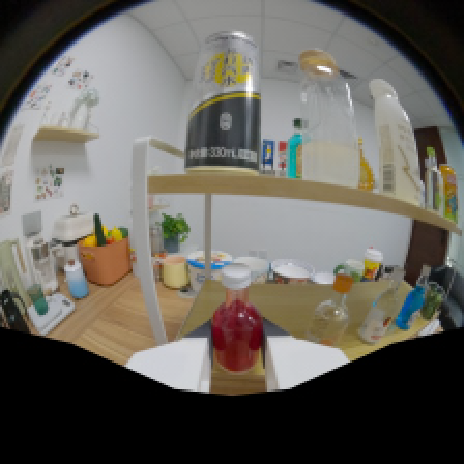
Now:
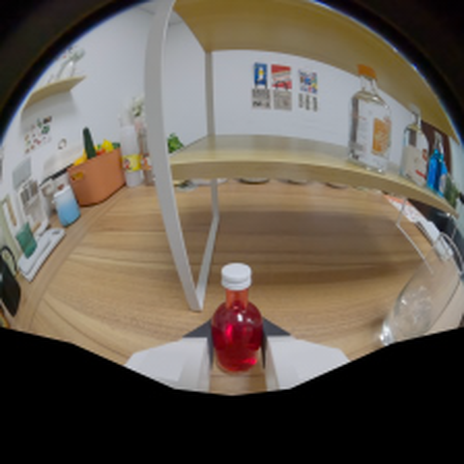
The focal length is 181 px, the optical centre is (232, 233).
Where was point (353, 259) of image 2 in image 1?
hidden
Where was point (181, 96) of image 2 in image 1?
hidden
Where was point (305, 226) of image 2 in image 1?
hidden
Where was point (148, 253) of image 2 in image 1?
hidden
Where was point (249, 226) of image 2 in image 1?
hidden
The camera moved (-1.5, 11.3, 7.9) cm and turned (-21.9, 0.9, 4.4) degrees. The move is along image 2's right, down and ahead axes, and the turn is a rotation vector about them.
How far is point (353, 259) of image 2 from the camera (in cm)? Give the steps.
Match in image 1: hidden, so can't triangulate
Depth ≈ 24.4 cm
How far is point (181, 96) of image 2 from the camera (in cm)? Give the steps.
Match in image 1: hidden, so can't triangulate
Depth ≈ 141.1 cm
